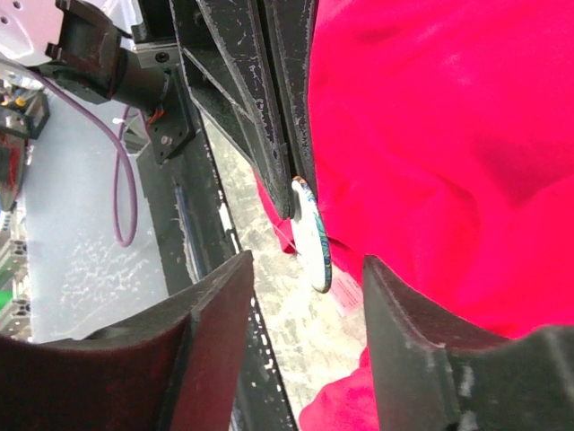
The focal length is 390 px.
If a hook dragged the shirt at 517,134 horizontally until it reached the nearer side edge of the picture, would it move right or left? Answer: Right.
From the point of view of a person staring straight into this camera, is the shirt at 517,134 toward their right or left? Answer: Left.
